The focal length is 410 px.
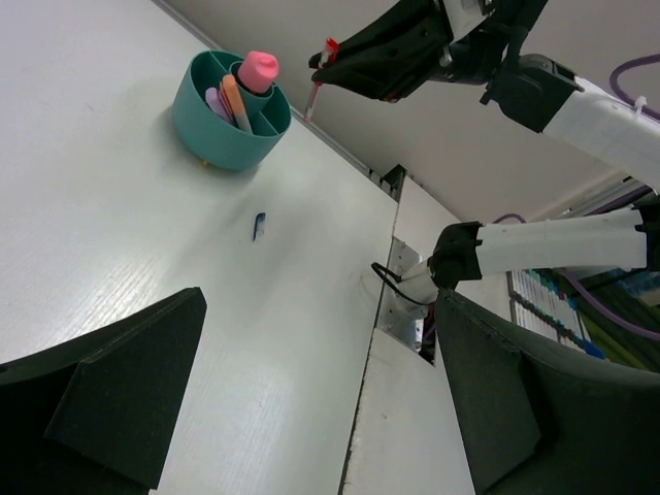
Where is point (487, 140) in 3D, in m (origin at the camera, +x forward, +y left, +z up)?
(0.799, -0.304, 0.213)

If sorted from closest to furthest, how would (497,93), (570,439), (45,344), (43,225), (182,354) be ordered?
(570,439) → (182,354) → (45,344) → (43,225) → (497,93)

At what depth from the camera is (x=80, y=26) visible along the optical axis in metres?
0.548

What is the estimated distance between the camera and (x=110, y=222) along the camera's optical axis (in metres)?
0.446

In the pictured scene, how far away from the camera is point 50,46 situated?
1.650 feet

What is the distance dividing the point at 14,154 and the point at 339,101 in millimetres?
559

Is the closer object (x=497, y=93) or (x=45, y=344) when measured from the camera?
(x=45, y=344)

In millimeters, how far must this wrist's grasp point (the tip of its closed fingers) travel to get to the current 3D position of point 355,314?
464

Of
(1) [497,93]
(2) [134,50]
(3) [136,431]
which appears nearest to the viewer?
(3) [136,431]

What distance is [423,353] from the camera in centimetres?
64.9

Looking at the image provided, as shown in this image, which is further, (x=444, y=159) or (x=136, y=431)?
(x=444, y=159)

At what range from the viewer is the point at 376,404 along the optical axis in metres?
0.545

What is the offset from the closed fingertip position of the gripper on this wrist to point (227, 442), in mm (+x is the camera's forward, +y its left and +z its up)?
(261, 102, -181)

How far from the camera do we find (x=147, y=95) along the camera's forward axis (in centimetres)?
56.2

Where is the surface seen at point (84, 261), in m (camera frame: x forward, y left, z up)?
(0.409, 0.255, -0.014)

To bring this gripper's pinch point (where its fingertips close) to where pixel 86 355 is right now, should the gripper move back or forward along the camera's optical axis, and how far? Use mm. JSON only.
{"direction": "back", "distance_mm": 64}

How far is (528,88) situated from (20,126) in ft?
1.794

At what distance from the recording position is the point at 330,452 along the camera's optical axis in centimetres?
47.4

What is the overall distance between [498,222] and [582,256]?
0.455 metres

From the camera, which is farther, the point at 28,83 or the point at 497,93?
the point at 28,83

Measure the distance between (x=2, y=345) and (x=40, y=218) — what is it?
13.1cm

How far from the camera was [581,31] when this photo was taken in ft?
2.076

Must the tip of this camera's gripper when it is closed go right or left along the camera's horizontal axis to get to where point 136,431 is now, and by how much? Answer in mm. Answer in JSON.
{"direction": "left", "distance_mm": 43}

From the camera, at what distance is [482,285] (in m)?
0.860

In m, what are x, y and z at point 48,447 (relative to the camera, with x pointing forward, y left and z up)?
(0.071, 0.050, -0.035)

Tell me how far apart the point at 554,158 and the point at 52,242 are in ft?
2.744

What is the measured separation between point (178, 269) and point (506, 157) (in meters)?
0.667
